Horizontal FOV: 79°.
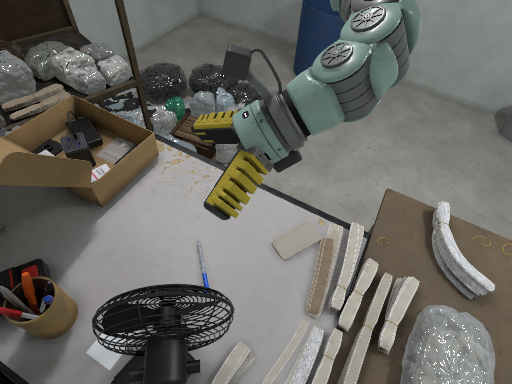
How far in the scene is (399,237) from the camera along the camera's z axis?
2.759 feet

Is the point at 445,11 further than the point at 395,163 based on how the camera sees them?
Yes

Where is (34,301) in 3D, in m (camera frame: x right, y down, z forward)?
(-0.422, 0.208, 0.591)

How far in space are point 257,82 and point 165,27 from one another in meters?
3.070

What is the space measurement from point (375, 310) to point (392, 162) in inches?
64.40

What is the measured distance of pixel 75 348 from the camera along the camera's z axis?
2.012ft

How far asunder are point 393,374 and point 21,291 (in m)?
0.747

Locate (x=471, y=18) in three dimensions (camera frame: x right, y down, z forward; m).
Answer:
(1.548, -1.246, 2.231)

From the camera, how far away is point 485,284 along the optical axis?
730mm

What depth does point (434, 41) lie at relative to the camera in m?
2.432

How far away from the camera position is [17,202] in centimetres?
80.5

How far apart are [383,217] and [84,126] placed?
3.057 ft

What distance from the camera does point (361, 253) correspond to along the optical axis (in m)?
0.800

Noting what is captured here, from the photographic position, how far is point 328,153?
2.110 meters

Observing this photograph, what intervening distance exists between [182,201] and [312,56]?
6.621 ft

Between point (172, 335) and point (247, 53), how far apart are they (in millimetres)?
385

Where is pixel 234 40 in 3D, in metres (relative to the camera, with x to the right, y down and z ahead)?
(-0.205, -1.442, 2.957)

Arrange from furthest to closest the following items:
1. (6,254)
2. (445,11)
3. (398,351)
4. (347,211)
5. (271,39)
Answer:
1. (271,39)
2. (445,11)
3. (347,211)
4. (6,254)
5. (398,351)

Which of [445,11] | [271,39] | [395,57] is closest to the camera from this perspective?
[395,57]

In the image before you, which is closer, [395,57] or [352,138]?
[395,57]

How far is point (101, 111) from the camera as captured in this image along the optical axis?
93.2 cm

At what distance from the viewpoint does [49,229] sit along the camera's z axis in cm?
76.6

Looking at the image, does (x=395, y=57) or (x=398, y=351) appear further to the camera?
(x=398, y=351)
